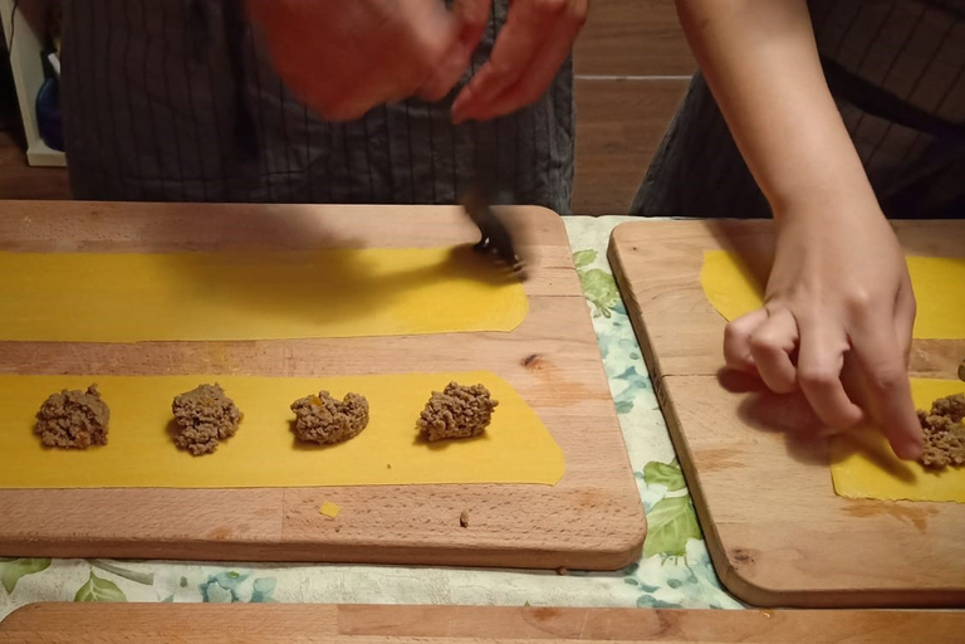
A ruler laid along the brown filling ball at column 456, row 413 would read about forty-three millimetres.
